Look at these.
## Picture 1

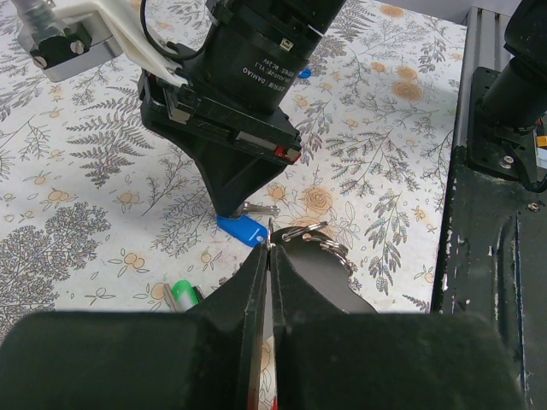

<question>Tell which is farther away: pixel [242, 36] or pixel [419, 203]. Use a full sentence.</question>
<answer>Comparing pixel [419, 203] and pixel [242, 36], the more distant object is pixel [419, 203].</answer>
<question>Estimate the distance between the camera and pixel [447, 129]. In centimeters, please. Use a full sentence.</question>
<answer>As far as I can tell, pixel [447, 129] is 38.3 cm from the camera.</answer>
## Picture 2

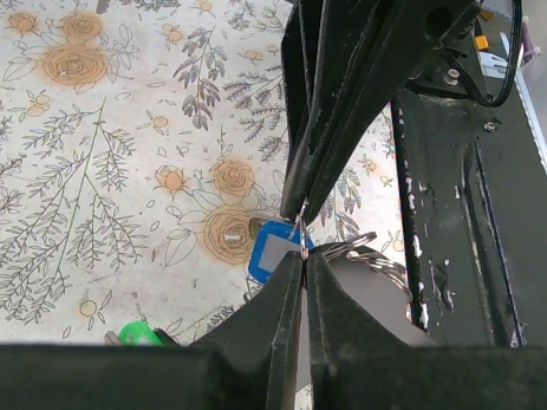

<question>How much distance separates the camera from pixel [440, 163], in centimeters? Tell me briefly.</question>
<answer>The camera sees pixel [440, 163] at a depth of 33.1 cm.</answer>
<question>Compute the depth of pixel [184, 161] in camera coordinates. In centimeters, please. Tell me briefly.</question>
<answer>Along the camera's viewing axis, pixel [184, 161] is 30.0 cm out.</answer>
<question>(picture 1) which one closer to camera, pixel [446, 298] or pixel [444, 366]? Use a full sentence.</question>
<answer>Between pixel [446, 298] and pixel [444, 366], the one closer to the camera is pixel [444, 366].</answer>
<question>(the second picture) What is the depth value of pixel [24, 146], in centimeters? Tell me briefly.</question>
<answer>The z-distance from the camera to pixel [24, 146] is 28.9 cm.</answer>
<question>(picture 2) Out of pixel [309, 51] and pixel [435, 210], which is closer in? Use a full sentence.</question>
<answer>Of pixel [309, 51] and pixel [435, 210], the shallower in depth is pixel [309, 51].</answer>
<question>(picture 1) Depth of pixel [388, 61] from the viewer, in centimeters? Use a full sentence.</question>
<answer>From where the picture was taken, pixel [388, 61] is about 45.4 cm away.</answer>
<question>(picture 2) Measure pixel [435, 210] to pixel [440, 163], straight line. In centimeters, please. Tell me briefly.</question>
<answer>The estimated distance from pixel [440, 163] to pixel [435, 210] is 4.3 cm.</answer>
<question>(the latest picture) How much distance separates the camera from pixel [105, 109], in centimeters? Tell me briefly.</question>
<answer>Pixel [105, 109] has a depth from the camera of 31.3 cm.</answer>
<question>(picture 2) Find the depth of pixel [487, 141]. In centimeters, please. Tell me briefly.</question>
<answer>The z-distance from the camera to pixel [487, 141] is 34.8 cm.</answer>
